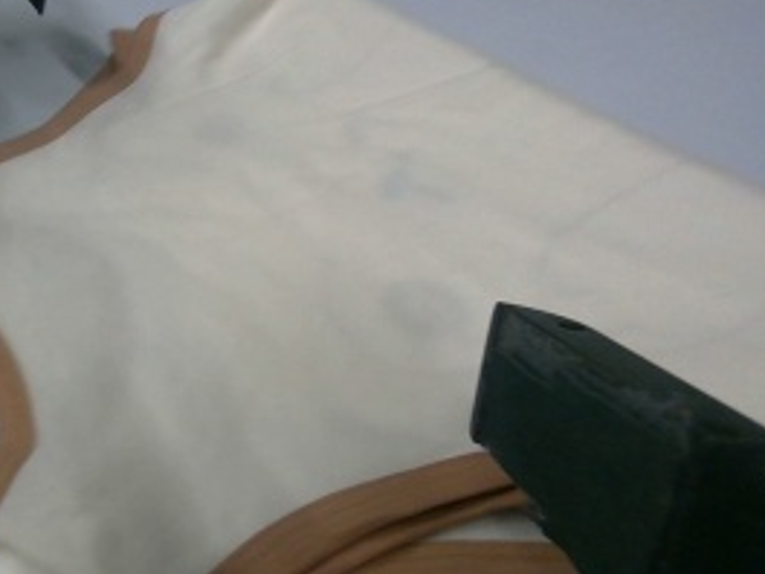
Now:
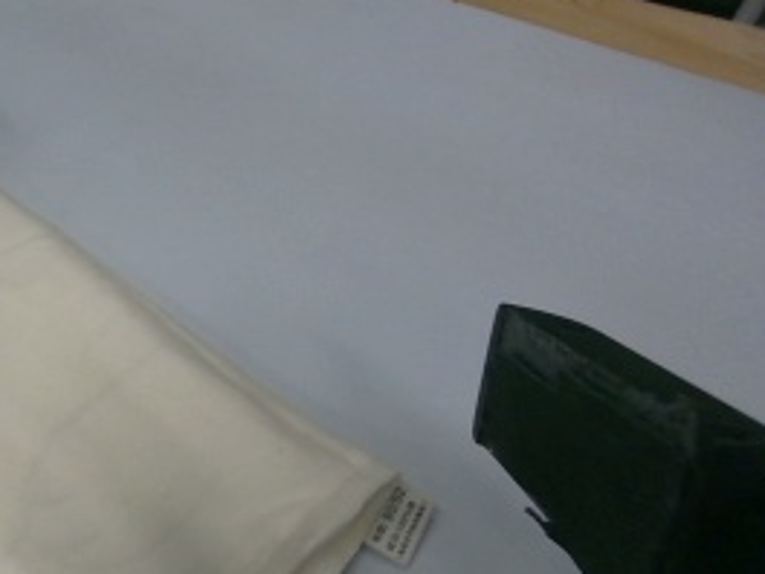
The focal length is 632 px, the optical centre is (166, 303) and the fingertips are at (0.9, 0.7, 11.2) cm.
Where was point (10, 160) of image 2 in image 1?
out of view
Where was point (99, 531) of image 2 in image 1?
[641, 322]
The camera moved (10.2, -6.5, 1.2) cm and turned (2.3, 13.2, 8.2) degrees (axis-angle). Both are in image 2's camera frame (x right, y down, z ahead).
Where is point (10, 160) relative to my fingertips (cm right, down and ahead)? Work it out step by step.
Same point in image 1: out of view, so can't triangulate
Estimated depth: about 28.8 cm
Right of the camera = (x - centre x) * depth / focal length = (10 - 166) * 28.8 / 632 = -7.1 cm
Down from the camera = (y - centre y) * depth / focal length = (160 - 303) * 28.8 / 632 = -6.5 cm
From the fingertips = (right, down, depth) - fingertips = (-7.1, -6.5, 28.8) - (0.9, 0.7, 11.2) = (-8.0, -7.2, 17.6) cm
Between the fingers? no
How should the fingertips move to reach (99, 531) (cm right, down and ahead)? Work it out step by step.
Same point in image 1: (641, 322)
Lens distortion: small
With the camera's turn undone = (641, 322) rotated by (-2.3, -13.2, -8.2) degrees = (444, 294)
Disparity in x = 444 - 99 = 345 px
Pixels from centre = 444 - 166 = 278 px
Depth = (focal length * move right - pixels from centre * move ahead) / disparity = (632 * 10.2 - 278 * 1.2) / 345 = (6446.4 - 333.6) / 345 = 6112.8 / 345 = 17.7 cm
Right of the camera = (x - centre x) * depth / focal length = (99 - 166) * 17.7 / 632 = -1.9 cm
Down from the camera = (y - centre y) * depth / focal length = (531 - 303) * 17.7 / 632 = 6.4 cm
From the fingertips = (right, down, depth) - fingertips = (-1.9, 6.4, 17.7) - (0.9, 0.7, 11.2) = (-2.8, 5.7, 6.5) cm
Between the fingers? no
